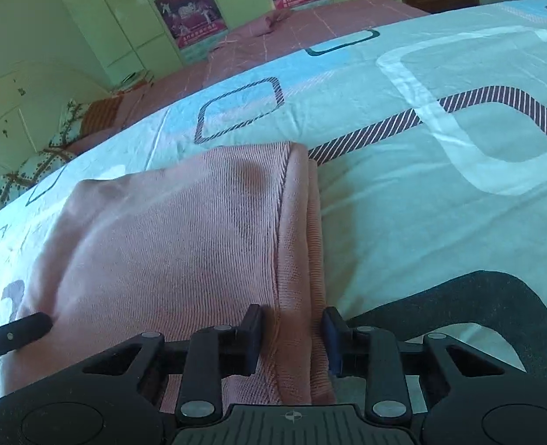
Along the camera's viewing axis, the point at (316,207) is 18.2 centimeters out.
The depth at the point at (115,315) is 15.8 centimeters.
Relative to the camera, the point at (297,407) sits at a depth of 5.8 centimeters.
